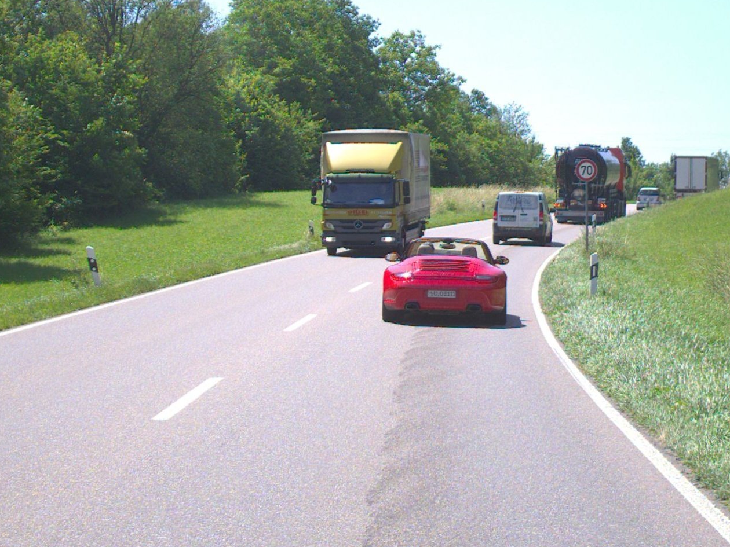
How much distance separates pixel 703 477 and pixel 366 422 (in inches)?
149

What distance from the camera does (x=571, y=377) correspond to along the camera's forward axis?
2029cm

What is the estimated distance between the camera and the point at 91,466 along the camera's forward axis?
1254 cm

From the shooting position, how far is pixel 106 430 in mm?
14703

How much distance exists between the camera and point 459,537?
9.84 m

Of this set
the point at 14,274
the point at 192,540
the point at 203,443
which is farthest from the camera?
the point at 14,274

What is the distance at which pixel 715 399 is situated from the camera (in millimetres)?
15572

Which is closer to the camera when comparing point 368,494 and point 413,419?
point 368,494

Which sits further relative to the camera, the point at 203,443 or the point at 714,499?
the point at 203,443

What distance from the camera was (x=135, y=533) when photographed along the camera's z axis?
32.6 ft

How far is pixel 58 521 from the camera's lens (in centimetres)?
1026

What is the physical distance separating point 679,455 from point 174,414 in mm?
4315

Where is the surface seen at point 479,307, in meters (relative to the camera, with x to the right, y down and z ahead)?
(1.61, 0.48, 27.87)

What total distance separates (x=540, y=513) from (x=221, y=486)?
6.62 ft

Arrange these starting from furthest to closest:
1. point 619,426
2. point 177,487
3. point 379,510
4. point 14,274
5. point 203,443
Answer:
point 14,274 > point 619,426 > point 203,443 > point 177,487 > point 379,510

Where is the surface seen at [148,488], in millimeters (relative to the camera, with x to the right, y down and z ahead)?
(-1259, 1239, 11582)

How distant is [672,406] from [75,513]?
6799 mm

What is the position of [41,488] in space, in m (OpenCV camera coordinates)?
(-1.87, 1.23, 11.54)

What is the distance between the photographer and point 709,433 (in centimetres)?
1391

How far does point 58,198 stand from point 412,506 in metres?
69.9

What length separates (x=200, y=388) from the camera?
18420 millimetres

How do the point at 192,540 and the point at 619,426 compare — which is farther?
the point at 619,426

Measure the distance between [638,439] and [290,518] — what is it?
4704 millimetres
